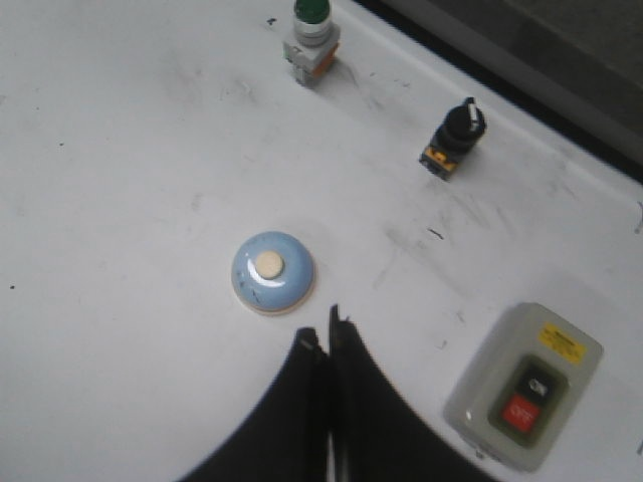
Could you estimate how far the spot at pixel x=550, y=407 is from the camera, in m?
0.30
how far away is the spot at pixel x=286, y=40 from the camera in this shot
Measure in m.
0.37
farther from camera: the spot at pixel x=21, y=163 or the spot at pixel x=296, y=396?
spot at pixel x=21, y=163
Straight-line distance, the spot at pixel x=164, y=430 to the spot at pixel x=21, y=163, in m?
0.23
